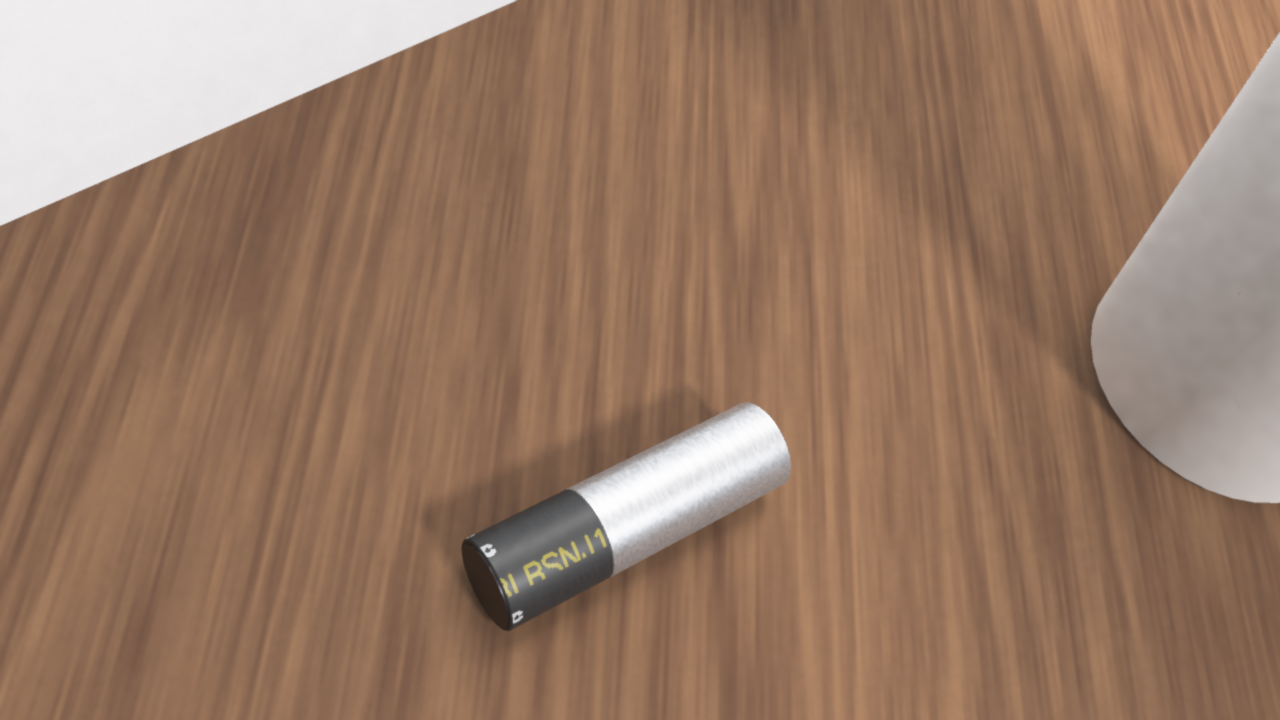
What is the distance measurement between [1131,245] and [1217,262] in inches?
2.30

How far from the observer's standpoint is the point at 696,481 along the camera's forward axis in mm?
189

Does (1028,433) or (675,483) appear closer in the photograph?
(675,483)

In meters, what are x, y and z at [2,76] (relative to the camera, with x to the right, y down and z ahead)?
(-0.090, -0.040, 0.182)

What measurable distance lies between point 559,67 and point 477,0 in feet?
0.065

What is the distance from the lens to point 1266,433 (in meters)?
0.204

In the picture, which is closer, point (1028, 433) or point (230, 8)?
point (230, 8)

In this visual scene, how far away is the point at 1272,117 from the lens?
0.180 metres

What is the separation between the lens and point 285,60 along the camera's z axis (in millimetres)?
220

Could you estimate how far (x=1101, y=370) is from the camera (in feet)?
0.754

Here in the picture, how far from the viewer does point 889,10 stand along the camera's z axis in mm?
274

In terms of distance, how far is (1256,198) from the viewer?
18.4cm

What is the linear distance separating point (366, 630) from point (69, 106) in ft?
0.299

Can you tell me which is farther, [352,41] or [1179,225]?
[352,41]

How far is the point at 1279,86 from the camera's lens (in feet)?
0.589

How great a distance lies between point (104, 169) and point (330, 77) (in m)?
0.043

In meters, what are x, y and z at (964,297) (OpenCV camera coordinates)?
(0.059, -0.011, 0.236)
